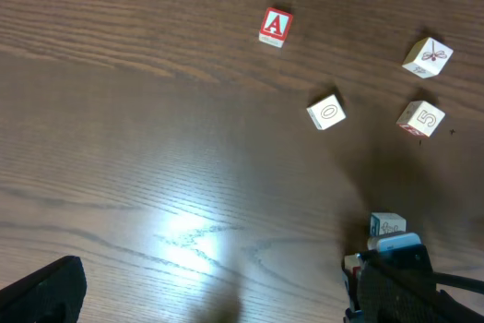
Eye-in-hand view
Rotate the picture so its right edge becomes the top. Is the cube at (325, 112) now below or above the block at (430, 53)?
Answer:
below
In the picture, if the cube at (325, 112) slid a little to the left, would the sideways gap between the cube at (325, 112) and the block at (430, 53) widen?
Answer:
yes
Moving your eyes upward from the bottom of the picture, which do you hit first: the cube at (325, 112) or the block at (430, 53)?
Answer:
the cube
